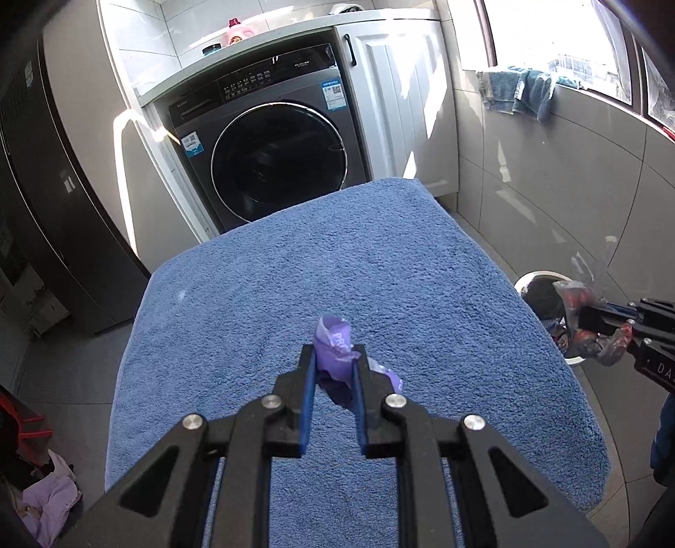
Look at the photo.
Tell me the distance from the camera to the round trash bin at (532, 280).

From the viewpoint of this photo, the round trash bin at (532, 280) is 0.480 metres away.

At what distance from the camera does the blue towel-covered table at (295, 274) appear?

The picture puts the blue towel-covered table at (295, 274) at a depth of 0.356 metres.

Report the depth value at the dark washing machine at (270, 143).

The dark washing machine at (270, 143) appears at a camera distance of 0.752 metres.

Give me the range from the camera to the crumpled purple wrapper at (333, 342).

The distance between the lens and the crumpled purple wrapper at (333, 342) is 0.113 metres.

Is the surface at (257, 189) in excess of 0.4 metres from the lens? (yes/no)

yes

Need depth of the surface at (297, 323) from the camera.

The estimated depth of the surface at (297, 323) from the camera is 0.296 metres.

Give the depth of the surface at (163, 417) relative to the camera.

The distance from the camera to the surface at (163, 417) is 0.238 metres.

